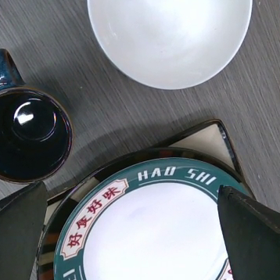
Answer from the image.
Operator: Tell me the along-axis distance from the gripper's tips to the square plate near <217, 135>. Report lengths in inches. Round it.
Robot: Approximately 5 in.
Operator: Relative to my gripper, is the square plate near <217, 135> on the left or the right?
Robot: The answer is right.
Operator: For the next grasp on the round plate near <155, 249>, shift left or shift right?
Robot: Hmm, right.
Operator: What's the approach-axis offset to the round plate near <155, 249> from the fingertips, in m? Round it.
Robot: About 0.04 m along the axis.
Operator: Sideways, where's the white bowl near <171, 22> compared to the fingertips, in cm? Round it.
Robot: Roughly 3 cm to the right for the white bowl near <171, 22>.
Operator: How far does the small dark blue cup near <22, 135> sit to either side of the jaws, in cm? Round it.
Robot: About 9 cm to the left.
